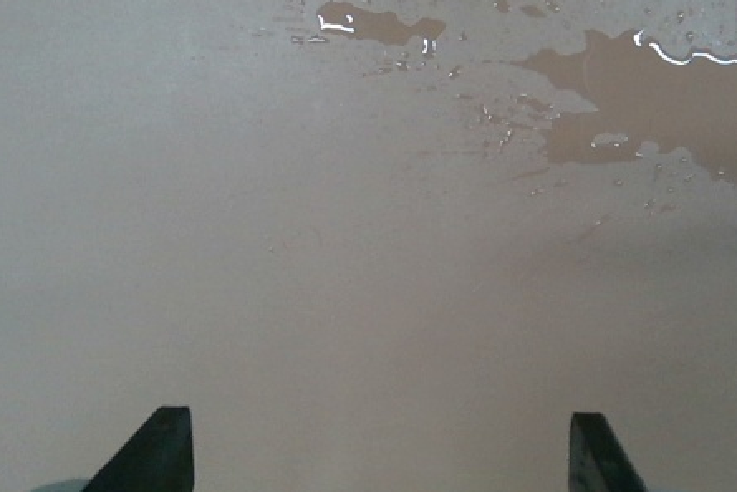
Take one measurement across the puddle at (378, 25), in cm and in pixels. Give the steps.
Actual size ~ 11.7 cm
Endpoints: (317, 12), (436, 38)
Apparent size = sqrt((436 - 317)**2 + (38 - 12)**2) = 122 px
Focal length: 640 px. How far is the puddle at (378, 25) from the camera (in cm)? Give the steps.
Distance from the camera = focal length * actual size / apparent size = 640 * 11.7 / 122 = 61.4 cm
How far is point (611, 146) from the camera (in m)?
0.631
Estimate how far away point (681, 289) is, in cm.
65.7
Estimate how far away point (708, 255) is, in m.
0.650
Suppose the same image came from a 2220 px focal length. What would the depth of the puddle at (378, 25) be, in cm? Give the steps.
Distance from the camera = focal length * actual size / apparent size = 2220 * 11.7 / 122 = 212.9 cm
